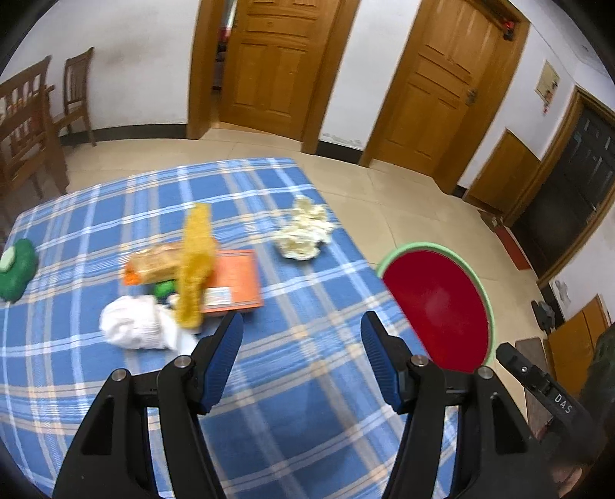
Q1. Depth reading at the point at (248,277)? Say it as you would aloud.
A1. one hundred sixty-eight millimetres

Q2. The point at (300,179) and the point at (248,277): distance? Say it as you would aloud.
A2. two hundred forty-two millimetres

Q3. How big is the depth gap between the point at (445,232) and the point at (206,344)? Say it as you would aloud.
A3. one thousand three hundred fifty-eight millimetres

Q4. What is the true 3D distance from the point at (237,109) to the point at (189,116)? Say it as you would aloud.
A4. four hundred fifty-seven millimetres

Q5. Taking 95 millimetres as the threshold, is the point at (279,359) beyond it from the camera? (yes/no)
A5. yes

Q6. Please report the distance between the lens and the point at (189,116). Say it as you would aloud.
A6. one thousand three hundred sixty-nine millimetres

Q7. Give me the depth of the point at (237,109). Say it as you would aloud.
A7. one thousand six hundred sixty-three millimetres

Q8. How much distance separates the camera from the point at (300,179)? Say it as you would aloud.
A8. three hundred sixty-five millimetres

